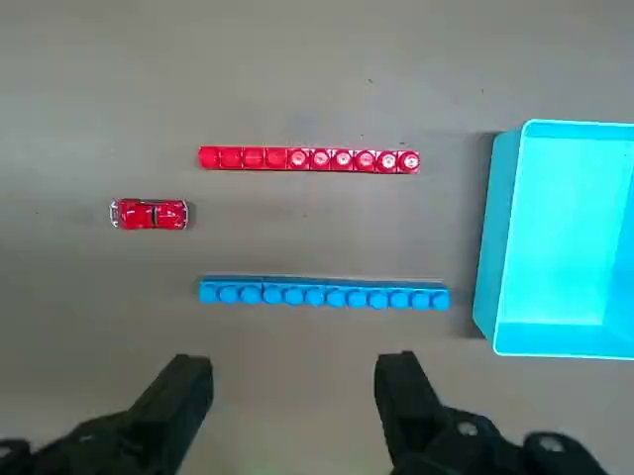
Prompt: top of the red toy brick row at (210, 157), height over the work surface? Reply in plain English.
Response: Its top is 2.1 inches up.

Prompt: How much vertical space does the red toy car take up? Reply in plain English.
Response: I'd say 1.5 inches.

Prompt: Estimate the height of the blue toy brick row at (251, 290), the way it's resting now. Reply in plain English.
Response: It stands 2.1 inches high.

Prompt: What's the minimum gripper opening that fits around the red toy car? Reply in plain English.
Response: Around 1.7 inches, I'd say.

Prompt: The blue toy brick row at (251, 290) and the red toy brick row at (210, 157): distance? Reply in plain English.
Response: Around 7.8 inches, point to point.

